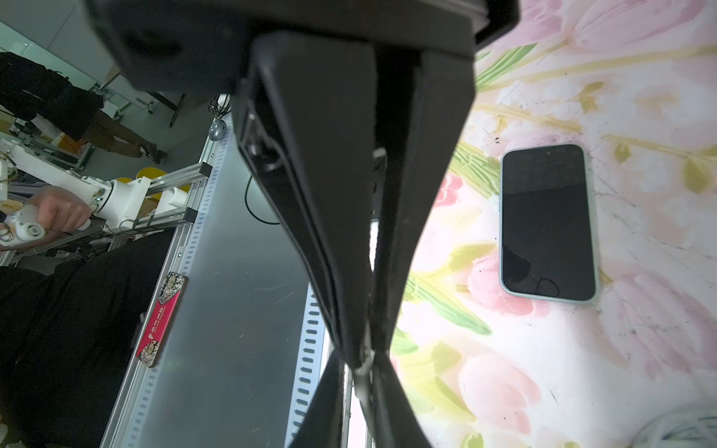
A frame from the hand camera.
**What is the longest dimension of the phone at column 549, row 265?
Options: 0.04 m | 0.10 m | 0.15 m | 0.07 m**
0.15 m

